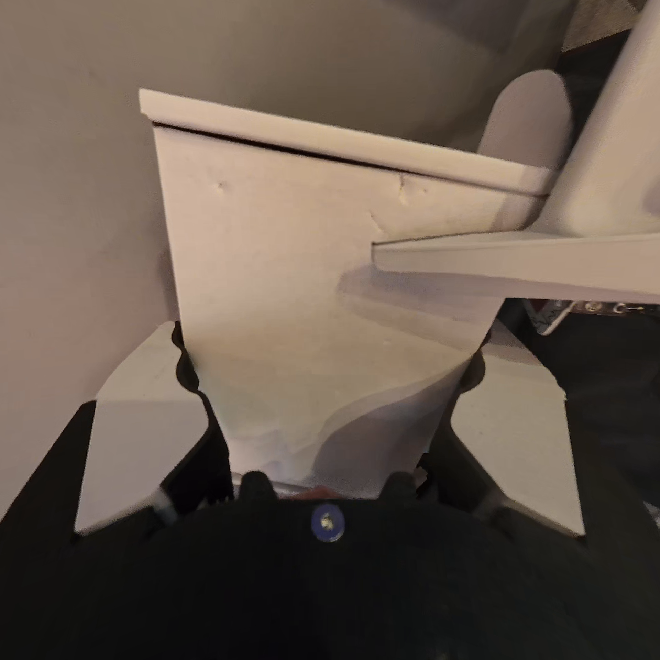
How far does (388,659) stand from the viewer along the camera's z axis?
0.036m

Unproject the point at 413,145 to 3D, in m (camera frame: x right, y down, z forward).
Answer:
(0.019, -0.041, 0.061)

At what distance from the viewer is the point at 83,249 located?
0.114 m

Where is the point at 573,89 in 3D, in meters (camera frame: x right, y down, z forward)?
(0.252, -0.249, 0.286)

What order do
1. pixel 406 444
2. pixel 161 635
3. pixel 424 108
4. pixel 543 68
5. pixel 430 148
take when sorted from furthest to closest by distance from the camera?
pixel 543 68
pixel 424 108
pixel 406 444
pixel 430 148
pixel 161 635

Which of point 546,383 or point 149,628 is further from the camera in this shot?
point 546,383

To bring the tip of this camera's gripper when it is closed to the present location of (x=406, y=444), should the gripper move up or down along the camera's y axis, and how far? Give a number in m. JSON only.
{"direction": "down", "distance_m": 0.062}

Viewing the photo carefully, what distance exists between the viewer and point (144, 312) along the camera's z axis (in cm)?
13.7

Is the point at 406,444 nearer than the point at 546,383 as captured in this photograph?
No

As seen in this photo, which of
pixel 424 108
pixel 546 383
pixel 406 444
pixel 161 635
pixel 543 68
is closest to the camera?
pixel 161 635

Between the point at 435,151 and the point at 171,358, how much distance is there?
0.096 metres

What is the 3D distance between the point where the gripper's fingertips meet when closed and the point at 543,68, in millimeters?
215

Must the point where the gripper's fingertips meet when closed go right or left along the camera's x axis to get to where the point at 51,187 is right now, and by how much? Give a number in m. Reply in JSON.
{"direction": "left", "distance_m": 0.103}

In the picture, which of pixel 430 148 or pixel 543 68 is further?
pixel 543 68

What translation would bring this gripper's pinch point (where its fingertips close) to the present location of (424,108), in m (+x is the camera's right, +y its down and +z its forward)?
(0.053, -0.114, 0.013)

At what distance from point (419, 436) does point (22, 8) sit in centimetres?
19.6

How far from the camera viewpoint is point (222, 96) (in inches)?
4.44

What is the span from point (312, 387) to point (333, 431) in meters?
0.027

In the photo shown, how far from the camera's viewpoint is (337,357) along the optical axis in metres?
0.099

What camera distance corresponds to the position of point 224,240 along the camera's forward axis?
0.078 metres

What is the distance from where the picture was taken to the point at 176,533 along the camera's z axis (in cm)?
4.8

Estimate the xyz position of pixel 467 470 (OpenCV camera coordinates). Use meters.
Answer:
(0.031, 0.032, 0.062)

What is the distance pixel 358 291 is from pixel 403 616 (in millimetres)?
69

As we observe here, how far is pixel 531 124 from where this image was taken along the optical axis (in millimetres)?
103

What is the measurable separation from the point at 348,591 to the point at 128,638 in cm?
3.0

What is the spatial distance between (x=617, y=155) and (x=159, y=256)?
15.4 centimetres

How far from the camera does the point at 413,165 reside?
0.063 meters
